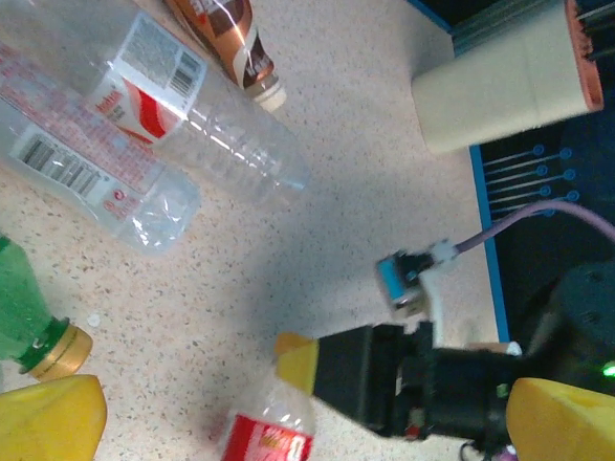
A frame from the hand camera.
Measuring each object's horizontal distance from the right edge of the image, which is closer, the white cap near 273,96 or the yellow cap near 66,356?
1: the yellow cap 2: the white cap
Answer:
2
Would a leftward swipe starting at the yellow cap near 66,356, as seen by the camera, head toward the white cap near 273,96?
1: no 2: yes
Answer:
1
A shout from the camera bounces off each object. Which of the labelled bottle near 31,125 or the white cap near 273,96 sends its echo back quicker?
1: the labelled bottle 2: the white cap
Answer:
1
